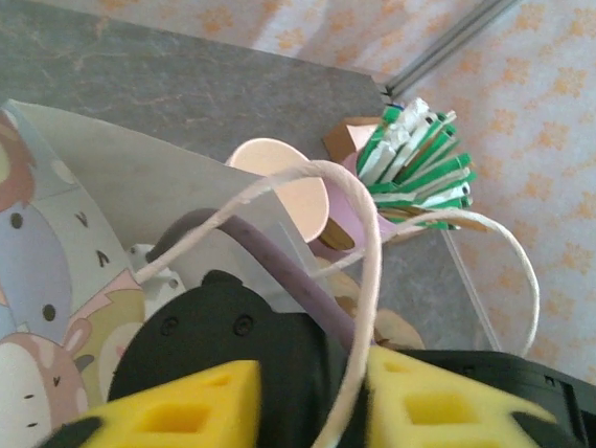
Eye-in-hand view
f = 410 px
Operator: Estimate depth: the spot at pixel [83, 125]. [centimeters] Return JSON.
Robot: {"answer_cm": 15}
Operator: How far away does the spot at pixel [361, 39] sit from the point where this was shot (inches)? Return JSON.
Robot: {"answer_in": 30}
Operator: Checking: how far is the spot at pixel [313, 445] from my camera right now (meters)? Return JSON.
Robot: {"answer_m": 0.09}
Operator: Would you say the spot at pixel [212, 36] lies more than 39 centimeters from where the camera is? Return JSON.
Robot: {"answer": true}
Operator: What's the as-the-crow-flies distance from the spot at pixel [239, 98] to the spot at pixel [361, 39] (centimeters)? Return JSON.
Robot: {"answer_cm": 30}
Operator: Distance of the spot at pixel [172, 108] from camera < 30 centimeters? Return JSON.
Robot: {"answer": false}
